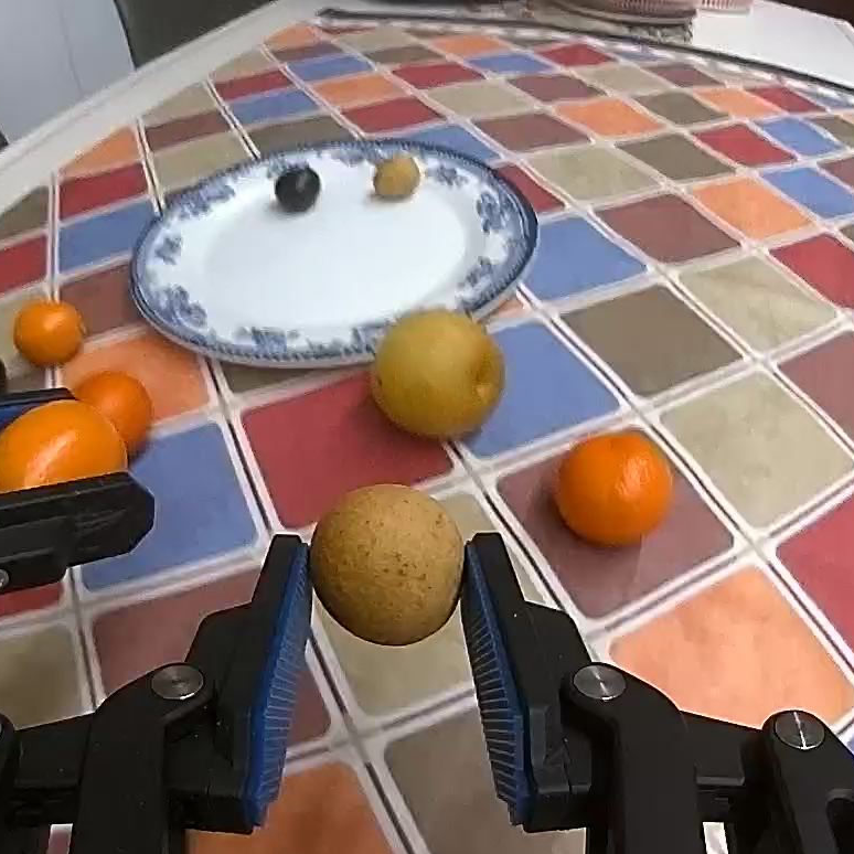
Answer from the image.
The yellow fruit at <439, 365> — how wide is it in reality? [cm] 4.8 cm
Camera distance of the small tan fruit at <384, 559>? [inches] 4.2 in
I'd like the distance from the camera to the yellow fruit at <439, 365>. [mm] 237 mm
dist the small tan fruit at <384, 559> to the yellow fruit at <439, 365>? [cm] 13.5 cm
